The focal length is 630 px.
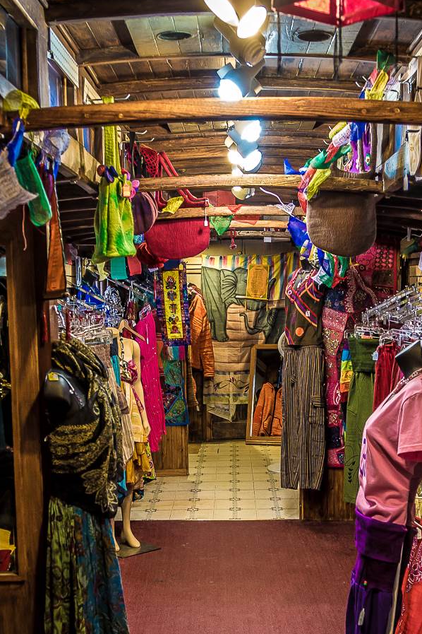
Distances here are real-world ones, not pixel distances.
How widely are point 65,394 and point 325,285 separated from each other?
11.6 ft

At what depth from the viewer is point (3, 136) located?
2406mm

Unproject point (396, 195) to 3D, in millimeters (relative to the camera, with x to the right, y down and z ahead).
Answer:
(1176, -747, 3958)

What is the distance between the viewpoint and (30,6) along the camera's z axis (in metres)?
2.85

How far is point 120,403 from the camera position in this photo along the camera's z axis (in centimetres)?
491

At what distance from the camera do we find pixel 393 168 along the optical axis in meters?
3.56

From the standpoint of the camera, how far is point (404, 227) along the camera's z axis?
486 cm

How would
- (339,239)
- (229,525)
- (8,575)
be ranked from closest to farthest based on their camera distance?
(8,575), (339,239), (229,525)

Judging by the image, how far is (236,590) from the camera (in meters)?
4.43

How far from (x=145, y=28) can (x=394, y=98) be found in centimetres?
135

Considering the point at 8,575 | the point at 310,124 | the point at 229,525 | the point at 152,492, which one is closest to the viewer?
the point at 8,575

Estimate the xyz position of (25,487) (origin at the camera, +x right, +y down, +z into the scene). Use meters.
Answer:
(-0.74, 0.70, 2.53)

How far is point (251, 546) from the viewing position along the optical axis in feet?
17.2

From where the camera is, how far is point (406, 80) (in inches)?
126

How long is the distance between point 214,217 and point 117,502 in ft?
12.3

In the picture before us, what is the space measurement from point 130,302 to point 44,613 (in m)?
4.24

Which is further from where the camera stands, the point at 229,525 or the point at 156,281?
the point at 156,281

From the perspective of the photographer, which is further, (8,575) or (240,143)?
(240,143)

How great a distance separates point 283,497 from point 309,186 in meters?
4.16

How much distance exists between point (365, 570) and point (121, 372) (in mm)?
3288

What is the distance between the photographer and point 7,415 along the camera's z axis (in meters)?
2.68

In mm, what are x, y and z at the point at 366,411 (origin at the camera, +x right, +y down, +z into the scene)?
(1321, 812, 5161)

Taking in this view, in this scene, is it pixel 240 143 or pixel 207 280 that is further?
pixel 207 280
